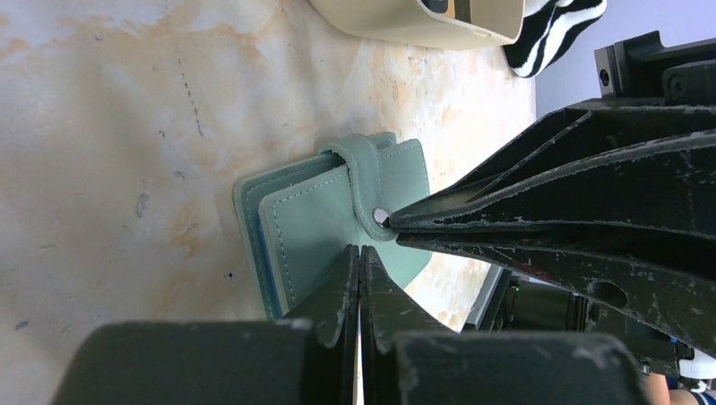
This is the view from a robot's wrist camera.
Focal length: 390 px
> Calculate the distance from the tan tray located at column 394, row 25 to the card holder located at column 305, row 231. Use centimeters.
8.3 cm.
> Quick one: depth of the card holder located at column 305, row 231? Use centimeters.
12.8 cm.
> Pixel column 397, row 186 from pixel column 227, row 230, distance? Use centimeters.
8.1 cm.
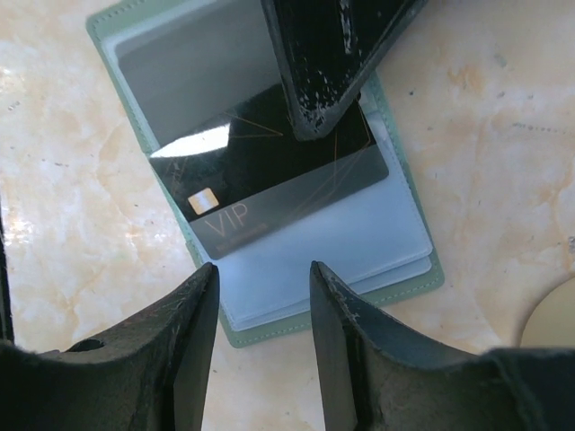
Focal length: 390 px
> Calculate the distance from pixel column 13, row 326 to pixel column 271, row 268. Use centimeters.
14.1 cm.
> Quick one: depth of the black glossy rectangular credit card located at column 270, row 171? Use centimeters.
16.2 cm.
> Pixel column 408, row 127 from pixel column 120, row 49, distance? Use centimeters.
12.2 cm.
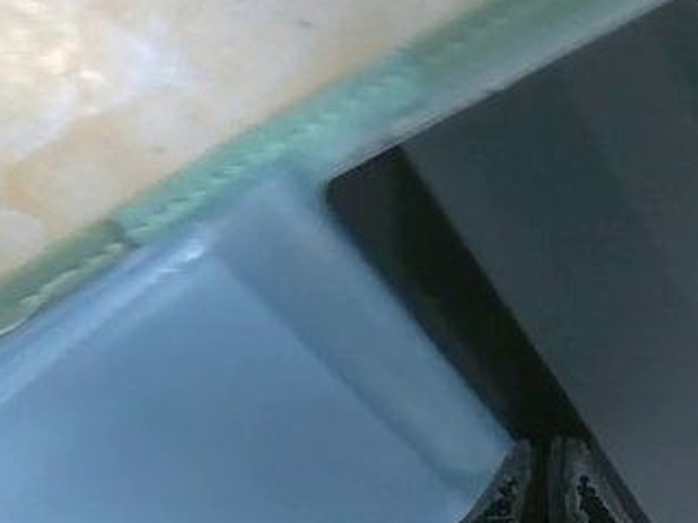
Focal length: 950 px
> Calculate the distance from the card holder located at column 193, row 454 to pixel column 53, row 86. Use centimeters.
5.5 cm.
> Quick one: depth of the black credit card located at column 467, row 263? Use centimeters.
13.4 cm.
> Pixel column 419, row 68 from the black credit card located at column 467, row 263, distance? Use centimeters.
2.8 cm.
